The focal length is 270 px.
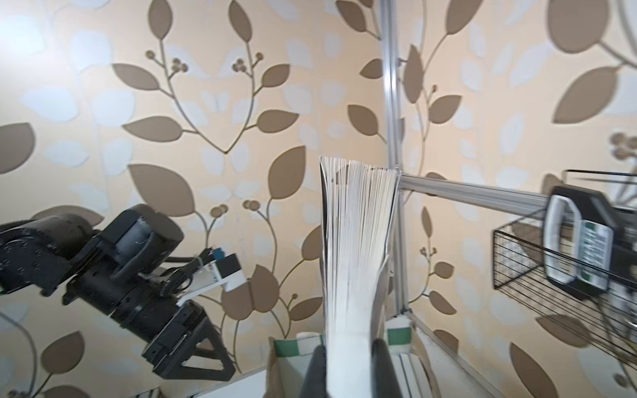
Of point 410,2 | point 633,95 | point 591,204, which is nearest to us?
point 591,204

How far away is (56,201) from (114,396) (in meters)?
0.465

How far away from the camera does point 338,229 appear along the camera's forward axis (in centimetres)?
9.1

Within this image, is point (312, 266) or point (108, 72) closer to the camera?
point (108, 72)

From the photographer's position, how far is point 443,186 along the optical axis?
24.94 inches

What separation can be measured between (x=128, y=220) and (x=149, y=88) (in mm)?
423

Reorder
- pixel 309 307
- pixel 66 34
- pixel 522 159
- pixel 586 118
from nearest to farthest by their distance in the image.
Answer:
pixel 586 118, pixel 522 159, pixel 66 34, pixel 309 307

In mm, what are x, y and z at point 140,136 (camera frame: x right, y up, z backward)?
(-400, 130, -652)

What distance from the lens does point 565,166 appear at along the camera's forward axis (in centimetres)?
39.2

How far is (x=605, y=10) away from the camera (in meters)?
0.330

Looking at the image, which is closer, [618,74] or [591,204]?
[591,204]

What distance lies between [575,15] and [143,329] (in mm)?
707

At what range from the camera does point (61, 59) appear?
0.600 meters

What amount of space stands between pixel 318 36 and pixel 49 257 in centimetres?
69.4

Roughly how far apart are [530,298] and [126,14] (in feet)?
3.208

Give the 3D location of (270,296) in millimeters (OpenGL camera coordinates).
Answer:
(-134, -264, -788)

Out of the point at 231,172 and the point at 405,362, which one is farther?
the point at 231,172

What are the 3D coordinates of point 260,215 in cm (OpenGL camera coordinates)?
(-15.3, -4.4, -75.1)

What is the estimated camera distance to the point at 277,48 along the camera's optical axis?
71.2cm

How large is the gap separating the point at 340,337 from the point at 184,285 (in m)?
0.376

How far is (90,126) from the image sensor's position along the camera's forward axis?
0.625m

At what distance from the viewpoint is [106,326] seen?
0.683 metres

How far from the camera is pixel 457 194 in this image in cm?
59.7
